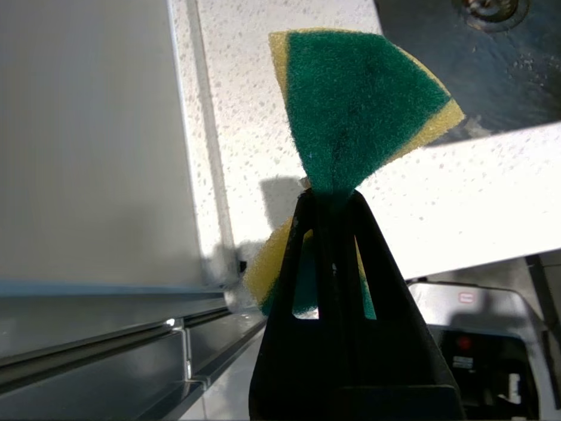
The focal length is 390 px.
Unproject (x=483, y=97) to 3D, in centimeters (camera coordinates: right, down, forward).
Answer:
(29.9, -16.6, 55.9)

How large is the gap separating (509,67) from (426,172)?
38.9 centimetres

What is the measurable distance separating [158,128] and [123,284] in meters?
0.111

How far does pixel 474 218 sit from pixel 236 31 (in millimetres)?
258

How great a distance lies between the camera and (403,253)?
29.2cm

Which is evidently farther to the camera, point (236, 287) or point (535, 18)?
point (535, 18)

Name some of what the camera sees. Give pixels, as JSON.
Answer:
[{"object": "green-and-yellow sponge", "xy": [355, 109]}]

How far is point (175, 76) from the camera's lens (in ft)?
0.946

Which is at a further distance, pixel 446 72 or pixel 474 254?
pixel 446 72

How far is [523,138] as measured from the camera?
0.308 meters

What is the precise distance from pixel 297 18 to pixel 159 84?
16.7 cm

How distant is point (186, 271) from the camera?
0.745ft

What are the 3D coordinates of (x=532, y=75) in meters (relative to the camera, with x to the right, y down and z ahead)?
(0.375, -0.202, 0.560)

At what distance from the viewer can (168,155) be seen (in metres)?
0.238

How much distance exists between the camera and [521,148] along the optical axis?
30.6cm

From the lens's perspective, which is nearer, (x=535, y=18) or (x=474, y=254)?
(x=474, y=254)

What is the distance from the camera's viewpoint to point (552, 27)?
0.573 m

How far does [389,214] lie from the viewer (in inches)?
11.80
